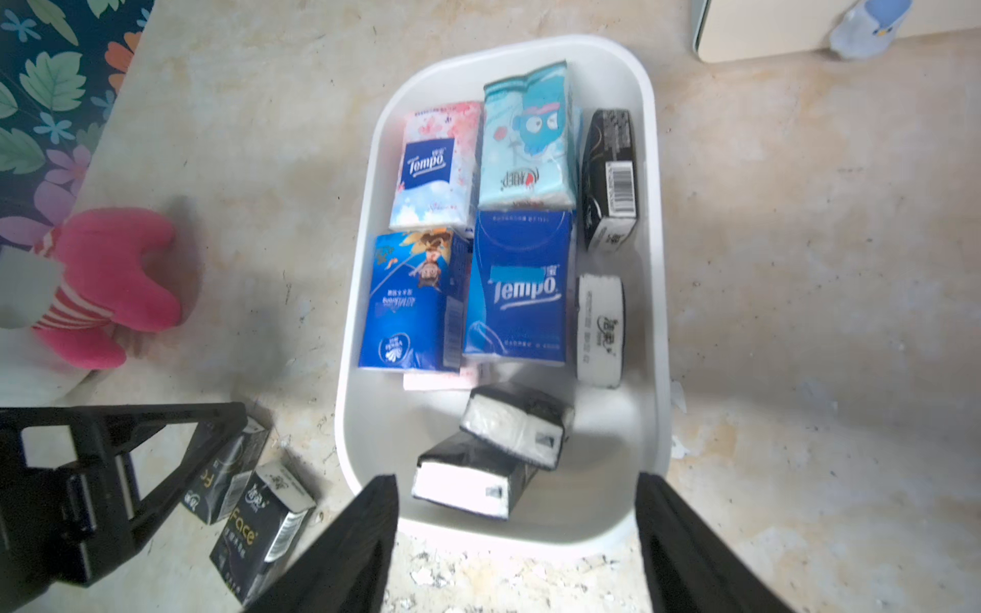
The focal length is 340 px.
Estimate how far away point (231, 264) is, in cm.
30.9
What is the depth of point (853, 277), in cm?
18.9
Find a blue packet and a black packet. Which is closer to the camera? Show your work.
Blue packet: at (414, 324), depth ≈ 17.8 cm
Black packet: at (271, 509), depth ≈ 22.2 cm
Compare the depths: 17.8 < 22.2
Closer: blue packet
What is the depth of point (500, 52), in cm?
19.9
